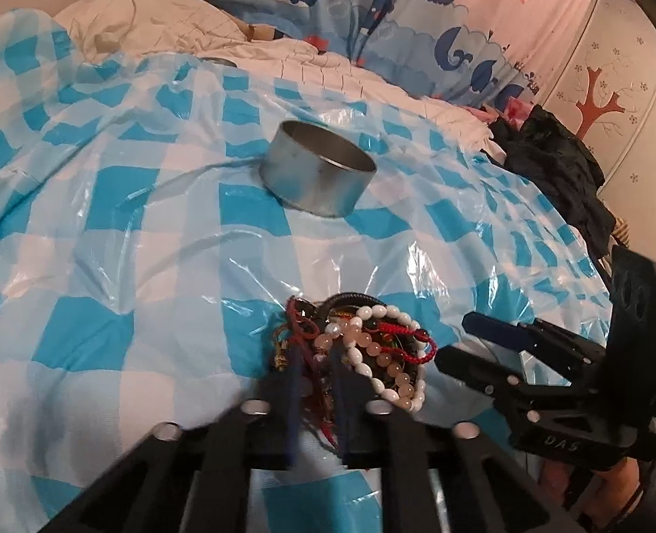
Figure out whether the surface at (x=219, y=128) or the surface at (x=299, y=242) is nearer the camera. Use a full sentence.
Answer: From the camera's viewpoint, the closer of the surface at (x=299, y=242) and the surface at (x=219, y=128) is the surface at (x=299, y=242).
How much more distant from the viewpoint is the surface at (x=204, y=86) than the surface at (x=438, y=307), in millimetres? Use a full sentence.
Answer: The depth gap between the surface at (x=438, y=307) and the farther surface at (x=204, y=86) is 90 mm.
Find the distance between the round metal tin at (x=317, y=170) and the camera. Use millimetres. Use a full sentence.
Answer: From the lens, the round metal tin at (x=317, y=170) is about 214 mm away.
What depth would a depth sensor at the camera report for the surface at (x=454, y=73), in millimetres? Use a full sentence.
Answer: The image puts the surface at (x=454, y=73) at a depth of 908 mm.
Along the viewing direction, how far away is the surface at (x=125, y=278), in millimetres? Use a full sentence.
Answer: Seen from the camera, the surface at (x=125, y=278) lies at a depth of 142 mm.
